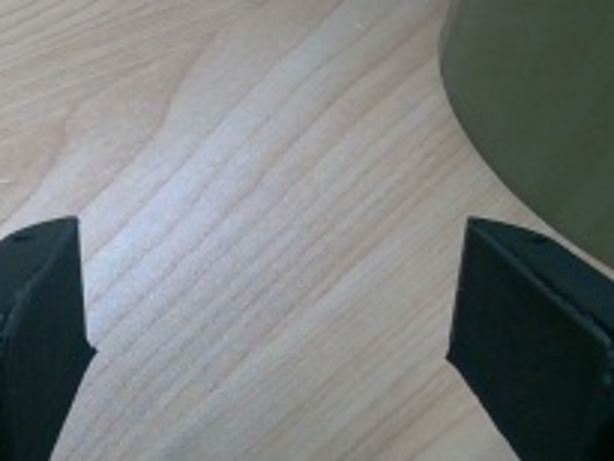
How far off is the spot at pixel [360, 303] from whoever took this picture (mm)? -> 154
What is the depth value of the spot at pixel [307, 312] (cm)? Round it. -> 15
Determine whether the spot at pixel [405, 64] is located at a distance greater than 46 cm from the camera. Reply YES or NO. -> NO
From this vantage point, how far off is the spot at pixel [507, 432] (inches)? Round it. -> 4
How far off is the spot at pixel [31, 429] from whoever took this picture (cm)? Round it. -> 8
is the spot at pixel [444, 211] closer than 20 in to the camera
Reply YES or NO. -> YES
